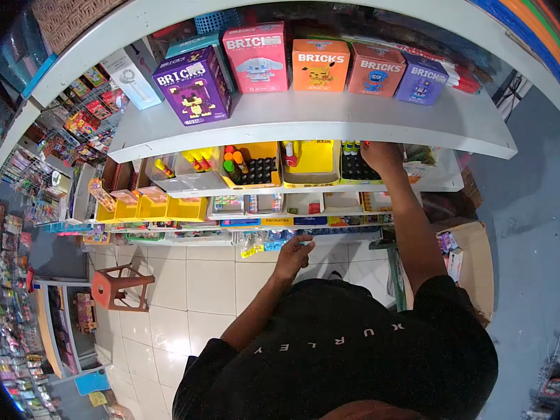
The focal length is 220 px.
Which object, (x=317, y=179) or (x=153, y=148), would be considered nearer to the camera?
(x=153, y=148)

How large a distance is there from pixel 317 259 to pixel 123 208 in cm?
123.3

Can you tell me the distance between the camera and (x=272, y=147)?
515 millimetres

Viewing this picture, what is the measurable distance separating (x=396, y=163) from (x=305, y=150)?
0.809 ft

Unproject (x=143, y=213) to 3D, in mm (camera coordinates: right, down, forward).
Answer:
(-601, 12, 812)

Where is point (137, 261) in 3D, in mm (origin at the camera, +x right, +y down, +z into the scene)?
(-1244, 439, 1538)

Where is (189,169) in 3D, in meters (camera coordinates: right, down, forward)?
(-0.245, -0.109, 0.542)

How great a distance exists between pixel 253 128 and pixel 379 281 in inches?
56.54

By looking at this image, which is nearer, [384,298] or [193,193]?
[193,193]

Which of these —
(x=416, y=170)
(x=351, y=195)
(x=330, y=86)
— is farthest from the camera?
(x=351, y=195)

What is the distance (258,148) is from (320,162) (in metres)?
0.16

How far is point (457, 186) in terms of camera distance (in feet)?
1.62

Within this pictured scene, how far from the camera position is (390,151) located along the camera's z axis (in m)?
0.37

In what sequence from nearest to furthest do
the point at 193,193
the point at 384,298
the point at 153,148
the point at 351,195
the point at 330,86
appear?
1. the point at 330,86
2. the point at 153,148
3. the point at 193,193
4. the point at 351,195
5. the point at 384,298

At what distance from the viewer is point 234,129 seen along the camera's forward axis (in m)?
0.31

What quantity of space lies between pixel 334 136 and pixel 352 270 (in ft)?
4.24

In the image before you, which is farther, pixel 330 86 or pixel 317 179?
pixel 317 179

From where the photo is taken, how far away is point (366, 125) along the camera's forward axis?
11.62 inches

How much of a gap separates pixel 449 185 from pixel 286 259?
533mm

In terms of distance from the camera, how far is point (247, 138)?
0.32 meters

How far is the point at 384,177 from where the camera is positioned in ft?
1.28

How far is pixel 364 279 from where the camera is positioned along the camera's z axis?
4.565 feet

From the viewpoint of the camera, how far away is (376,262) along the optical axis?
1405 mm
